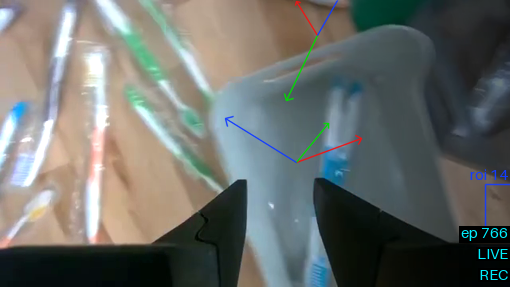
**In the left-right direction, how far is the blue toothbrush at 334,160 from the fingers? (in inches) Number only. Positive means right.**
2.0

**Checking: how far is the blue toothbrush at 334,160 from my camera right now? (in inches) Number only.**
8.3

